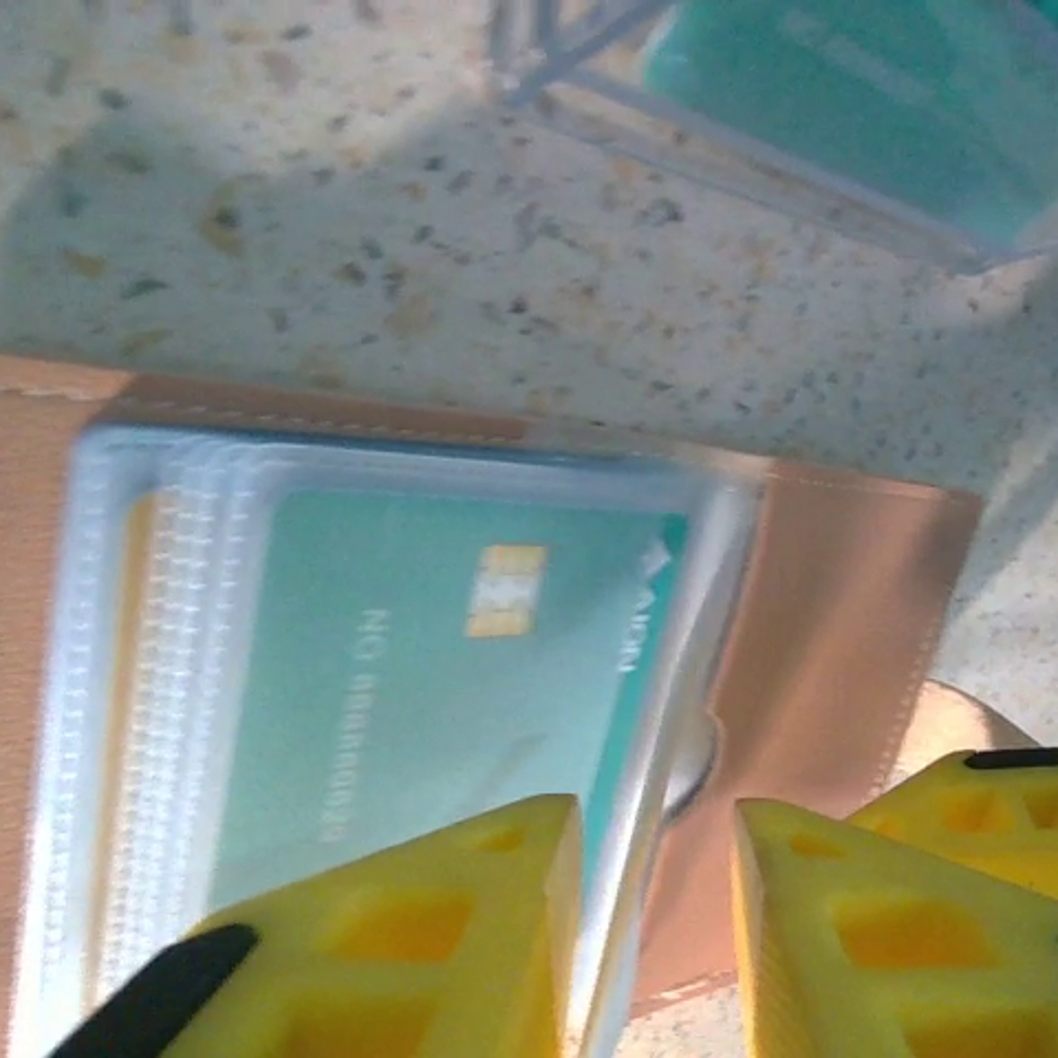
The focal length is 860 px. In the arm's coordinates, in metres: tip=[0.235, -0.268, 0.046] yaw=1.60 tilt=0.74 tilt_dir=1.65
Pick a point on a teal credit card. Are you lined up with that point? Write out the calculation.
Teal credit card: pixel (380, 684)
Spot straight below the gripper: (544, 750)
Error right in the picture ≈ -0.018 m
Error up in the picture ≈ 0.019 m
Picture right, in the arm's axes = (cos(yaw), sin(yaw)) = (cos(1.60), sin(1.60)) = (-0.029, 1.000)
Picture up, in the arm's axes = (-sin(yaw), cos(yaw)) = (-1.000, -0.029)
Move = error right × picture right + error up × picture up = -0.018 × (-0.029, 1.000) + 0.019 × (-1.000, -0.029) = (-0.018, -0.019) m
Target = tip + move = (0.235, -0.268) + (-0.018, -0.019) = (0.217, -0.287) m
Length of the move = √((-0.018)² + (-0.019)²) = 0.026 m
Lined up (within 0.02 m)? 0.026 ≥ 0.02, so no
